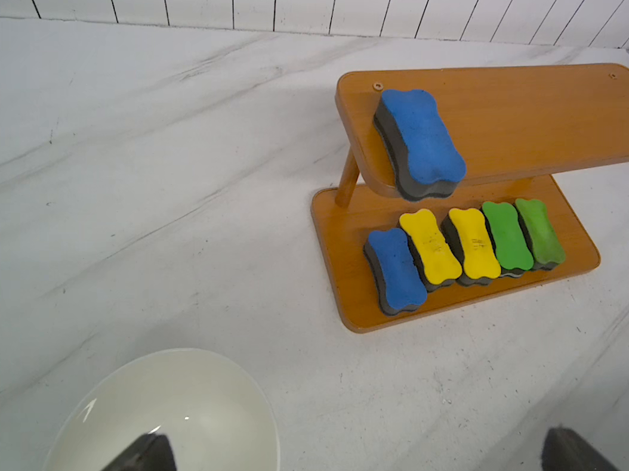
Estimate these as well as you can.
How far to the side of the end effector does the white bowl seen at [199, 404] lie?
A: 3.8 inches left
B: 3.8 inches right
A: 3.8 inches left
What's the along-axis gap between the gripper tips and the white bowl seen at [199, 404]?
A: 4.8 inches
B: 10.1 inches
A: 4.8 inches
